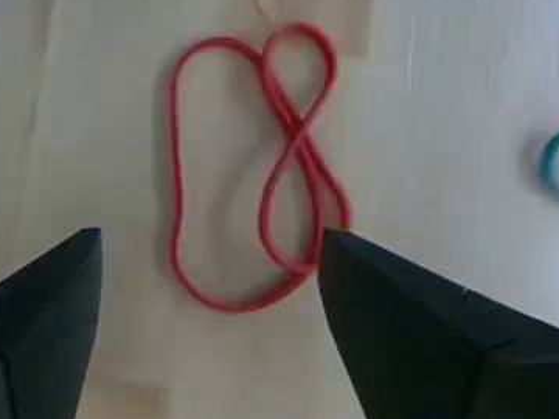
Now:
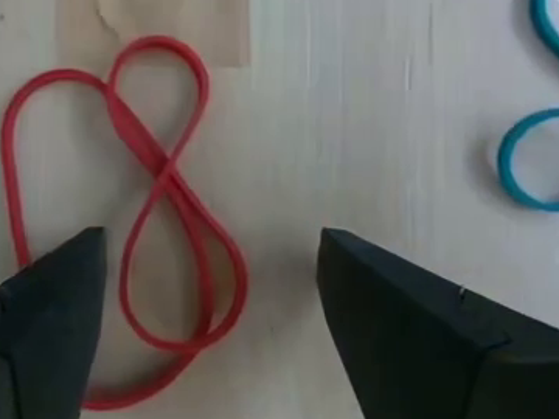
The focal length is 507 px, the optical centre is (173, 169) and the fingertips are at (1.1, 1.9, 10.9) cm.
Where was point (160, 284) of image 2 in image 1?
[285, 219]
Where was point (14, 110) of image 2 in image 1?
[181, 64]
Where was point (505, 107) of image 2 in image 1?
[550, 121]
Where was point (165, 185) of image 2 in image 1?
[298, 144]
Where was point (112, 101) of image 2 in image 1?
[263, 70]
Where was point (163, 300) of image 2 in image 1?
[286, 232]
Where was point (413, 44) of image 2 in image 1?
[488, 63]
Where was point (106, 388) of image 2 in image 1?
[237, 295]
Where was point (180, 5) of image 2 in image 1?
[319, 1]
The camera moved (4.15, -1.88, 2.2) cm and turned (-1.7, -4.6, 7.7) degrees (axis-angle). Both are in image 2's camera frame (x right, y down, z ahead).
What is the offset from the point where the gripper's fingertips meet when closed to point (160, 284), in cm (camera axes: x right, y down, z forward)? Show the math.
In image 1: (285, 219)
Lens distortion: small
With the camera's turn undone = (285, 219) rotated by (1.7, 4.6, -7.7) degrees = (333, 186)
Parallax in x = 333 - 160 = 173 px
Pixels from centre = 333 - 173 = 160 px
Depth = (focal length * move right - pixels from centre * move ahead) / parallax = (507 * 4.15 - 160 * 2.2) / 173 = (2104.05 - 352) / 173 = 1752.05 / 173 = 10.1 cm
Right of the camera = (x - centre x) * depth / focal length = (160 - 173) * 10.1 / 507 = -0.3 cm
Down from the camera = (y - centre y) * depth / focal length = (284 - 169) * 10.1 / 507 = 2.3 cm
Offset = (right, down, depth) - fingertips = (-0.3, 2.3, 10.1) - (1.1, 1.9, 10.9) = (-1.4, 0.4, -0.8) cm
Between the fingers? yes
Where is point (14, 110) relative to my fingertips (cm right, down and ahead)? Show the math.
In image 1: (181, 64)
Lens distortion: small
With the camera's turn undone = (181, 64) rotated by (1.7, 4.6, -7.7) degrees = (207, 45)
Parallax in x = 207 - 14 = 193 px
Pixels from centre = 207 - 173 = 34 px
Depth = (focal length * move right - pixels from centre * move ahead) / parallax = (507 * 4.15 - 34 * 2.2) / 193 = (2104.05 - 74.8) / 193 = 2029.25 / 193 = 10.5 cm
Right of the camera = (x - centre x) * depth / focal length = (14 - 173) * 10.5 / 507 = -3.3 cm
Down from the camera = (y - centre y) * depth / focal length = (110 - 169) * 10.5 / 507 = -1.2 cm
Offset = (right, down, depth) - fingertips = (-3.3, -1.2, 10.5) - (1.1, 1.9, 10.9) = (-4.4, -3.1, -0.4) cm
Between the fingers? no
